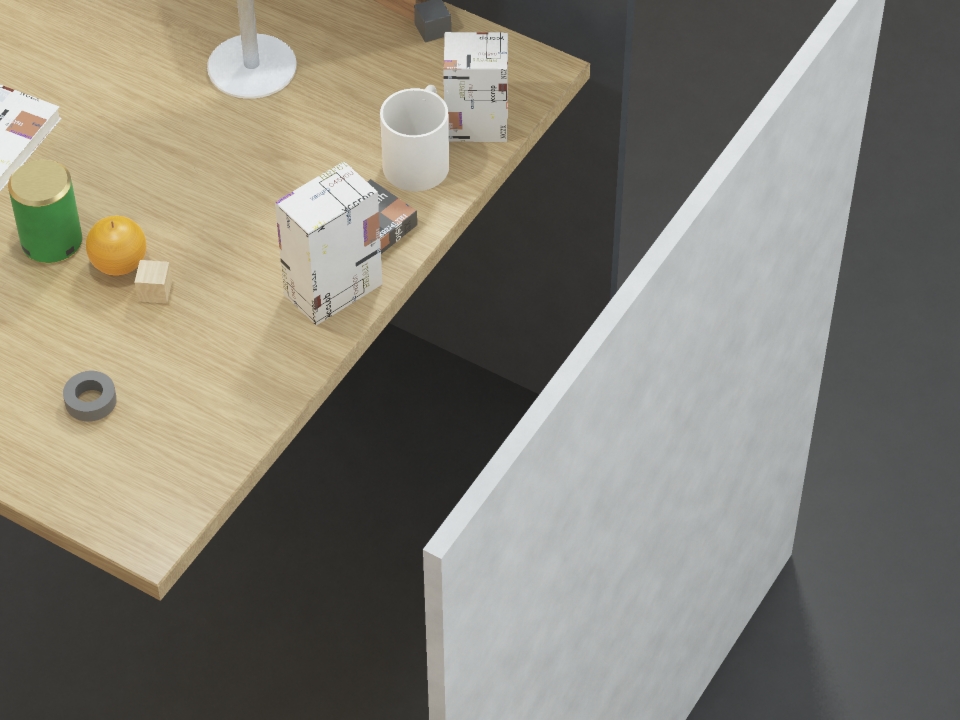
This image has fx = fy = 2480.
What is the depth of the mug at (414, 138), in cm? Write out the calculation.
Actual span: about 12.3 cm
Edges: (412, 89), (417, 190)
Span in pixels = sqrt((417 - 412)^2 + (190 - 89)^2) = 101 px
Distance from the camera = focal length * actual span / span in pixels = 2480 * 12.3 / 101 = 302.0 cm
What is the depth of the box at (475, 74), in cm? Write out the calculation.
Actual span: about 14.0 cm
Edges: (475, 32), (475, 141)
Span in pixels = 141 - 32 = 109 px
Distance from the camera = focal length * actual span / span in pixels = 2480 * 14.0 / 109 = 318.5 cm
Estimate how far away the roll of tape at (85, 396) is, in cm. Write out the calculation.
Actual span: about 5.7 cm
Edges: (64, 401), (114, 391)
Span in pixels = sqrt((114 - 64)^2 + (401 - 391)^2) = 51 px
Distance from the camera = focal length * actual span / span in pixels = 2480 * 5.7 / 51 = 277.2 cm
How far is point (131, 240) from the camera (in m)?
2.915
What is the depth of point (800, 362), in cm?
323.8
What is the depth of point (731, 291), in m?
2.783
